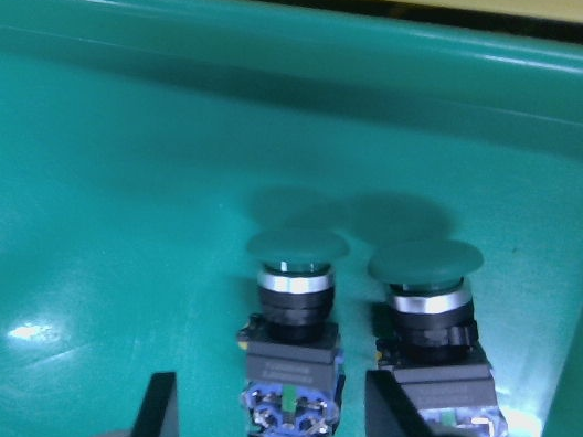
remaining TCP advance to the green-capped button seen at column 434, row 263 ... 0.020 m
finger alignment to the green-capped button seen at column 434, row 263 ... Right 0.057 m, up 0.039 m
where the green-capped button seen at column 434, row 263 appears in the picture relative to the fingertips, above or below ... Above
